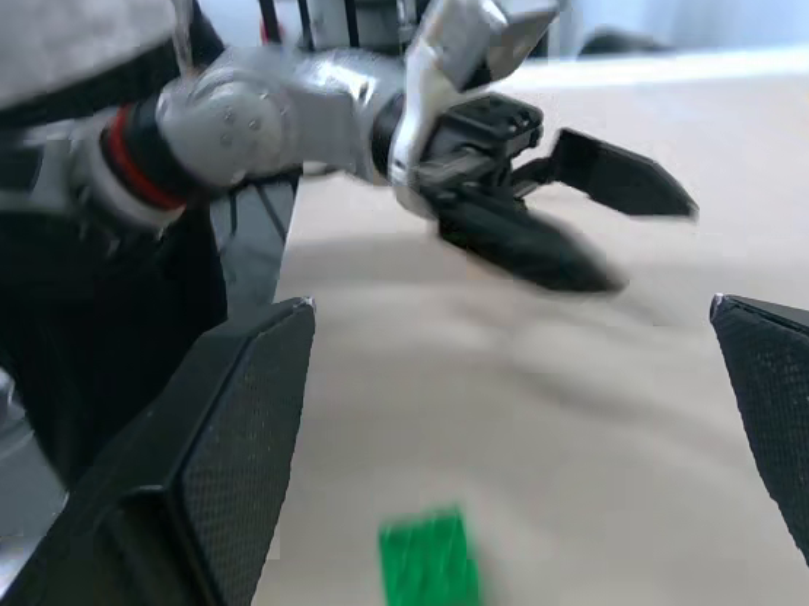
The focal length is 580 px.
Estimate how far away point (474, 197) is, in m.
0.23
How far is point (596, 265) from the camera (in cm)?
20.7
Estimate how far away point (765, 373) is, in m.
0.09
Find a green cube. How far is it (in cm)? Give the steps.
Pixel: (429, 563)
Edge pixels: (380, 564), (473, 555)
Apparent size = √((473 − 380)² + (564 − 555)²) = 93 px
Actual size ≈ 2.9 cm
Depth = focal length × actual size ÷ apparent size = 580 × 2.9 ÷ 93 = 18.1 cm
